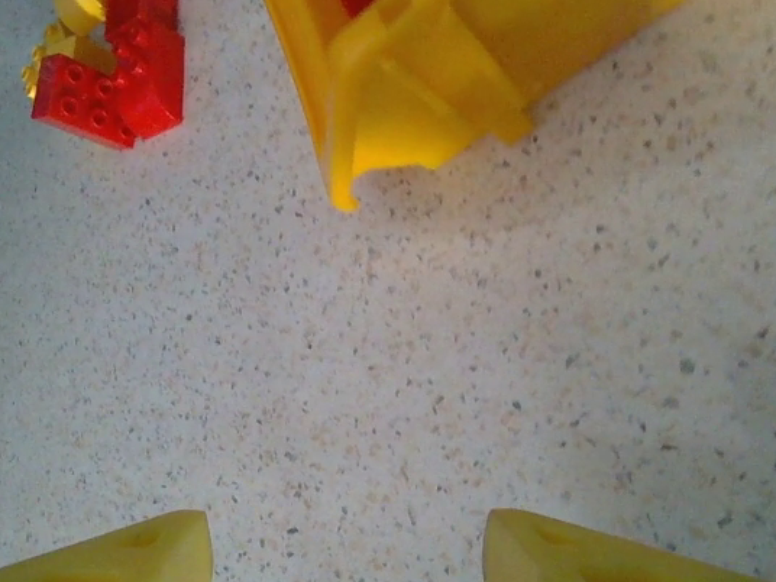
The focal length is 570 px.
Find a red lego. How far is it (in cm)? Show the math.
Position in the image: (77, 97)
Edges: (76, 133), (99, 72)
Span in the image = √((99 − 76)² + (133 − 72)²) = 65 px
True span ≈ 3.4 cm
Distance = focal length × true span ÷ span in the image = 570 × 3.4 ÷ 65 = 29.8 cm
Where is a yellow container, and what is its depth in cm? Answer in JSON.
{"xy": [446, 60], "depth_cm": 13.1}
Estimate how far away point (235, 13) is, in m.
0.268
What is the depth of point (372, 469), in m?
0.201
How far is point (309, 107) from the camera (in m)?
0.184
